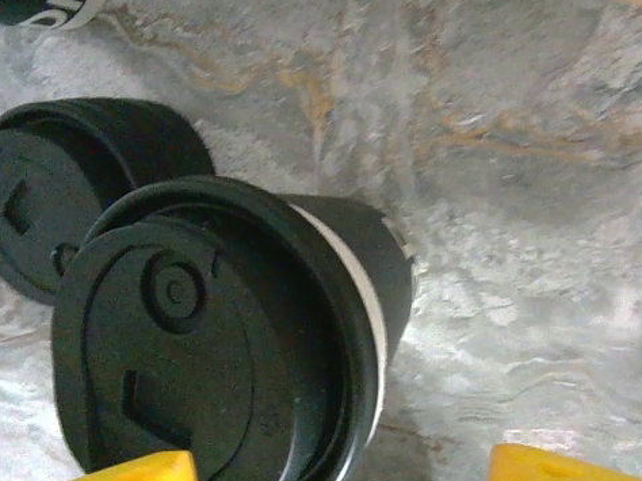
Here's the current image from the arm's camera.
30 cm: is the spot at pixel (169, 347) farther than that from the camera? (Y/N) N
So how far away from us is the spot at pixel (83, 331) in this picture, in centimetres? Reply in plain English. The spot at pixel (83, 331) sits about 12.6 cm away.
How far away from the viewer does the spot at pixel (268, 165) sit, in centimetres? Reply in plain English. The depth is 24.1 cm.
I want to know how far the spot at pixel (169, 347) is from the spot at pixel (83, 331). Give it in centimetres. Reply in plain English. Around 2.5 cm.
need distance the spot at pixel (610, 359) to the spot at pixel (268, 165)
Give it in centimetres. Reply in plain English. Best guess: 16.3 cm.
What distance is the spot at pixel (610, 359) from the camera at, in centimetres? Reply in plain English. Its depth is about 19.9 cm.
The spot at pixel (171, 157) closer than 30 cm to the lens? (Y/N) Y
